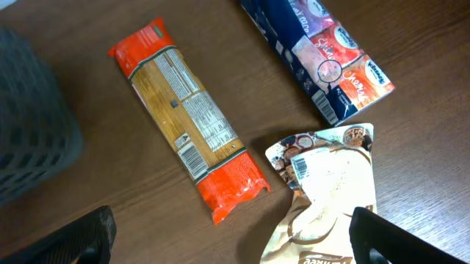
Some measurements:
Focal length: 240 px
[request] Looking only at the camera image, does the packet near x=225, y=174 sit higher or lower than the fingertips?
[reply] Higher
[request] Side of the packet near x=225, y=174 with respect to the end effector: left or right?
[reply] Left
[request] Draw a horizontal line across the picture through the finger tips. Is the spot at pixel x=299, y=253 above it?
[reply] No
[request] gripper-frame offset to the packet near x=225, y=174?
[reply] 1.0 cm left, then 10.5 cm down, then 18.1 cm forward
